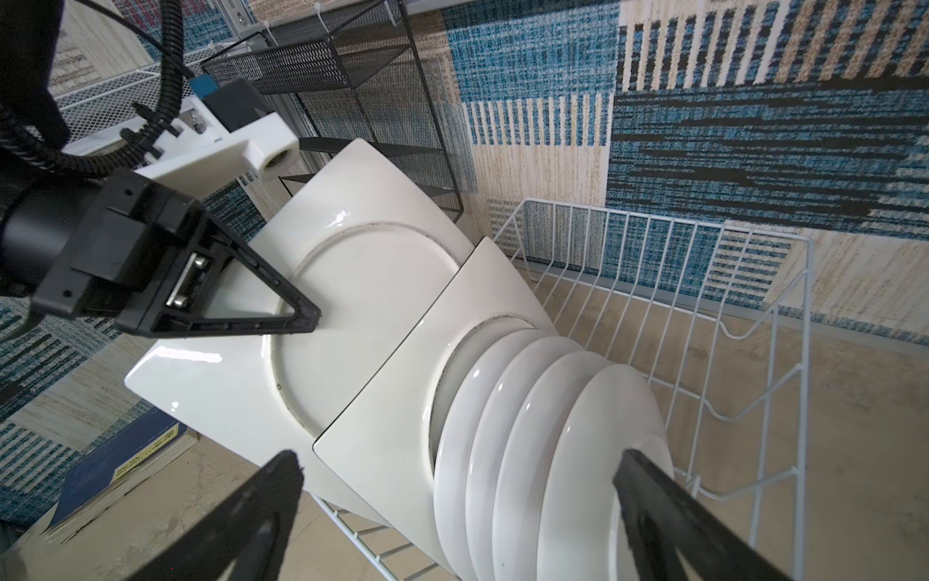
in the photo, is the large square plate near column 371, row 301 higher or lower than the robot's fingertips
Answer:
higher
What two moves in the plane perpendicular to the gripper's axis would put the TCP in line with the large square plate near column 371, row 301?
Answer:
0.061 m left, 0.028 m down
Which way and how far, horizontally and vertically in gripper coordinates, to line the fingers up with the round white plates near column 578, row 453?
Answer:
0.074 m right, 0.086 m down
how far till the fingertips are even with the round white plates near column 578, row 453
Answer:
0.072 m
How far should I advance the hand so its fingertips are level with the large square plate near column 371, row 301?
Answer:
0.146 m
